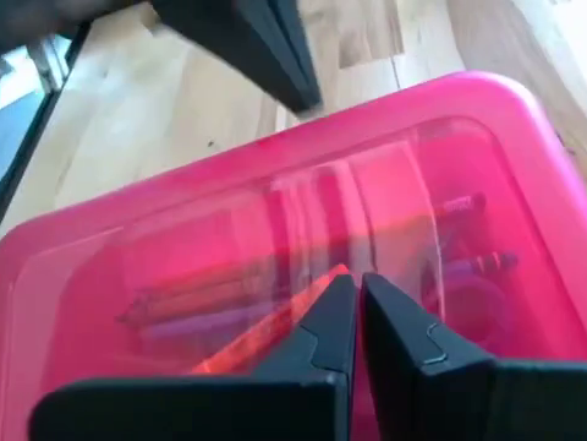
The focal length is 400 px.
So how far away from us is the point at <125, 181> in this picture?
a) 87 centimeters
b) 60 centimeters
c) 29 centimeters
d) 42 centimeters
c
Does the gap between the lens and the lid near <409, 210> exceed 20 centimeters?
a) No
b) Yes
a
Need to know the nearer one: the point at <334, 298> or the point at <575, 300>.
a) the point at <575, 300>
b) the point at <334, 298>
b
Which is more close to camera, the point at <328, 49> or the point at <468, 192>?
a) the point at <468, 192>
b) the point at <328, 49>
a
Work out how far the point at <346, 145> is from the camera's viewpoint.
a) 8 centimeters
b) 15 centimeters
b
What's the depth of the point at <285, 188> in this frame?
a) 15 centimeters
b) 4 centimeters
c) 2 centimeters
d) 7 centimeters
a
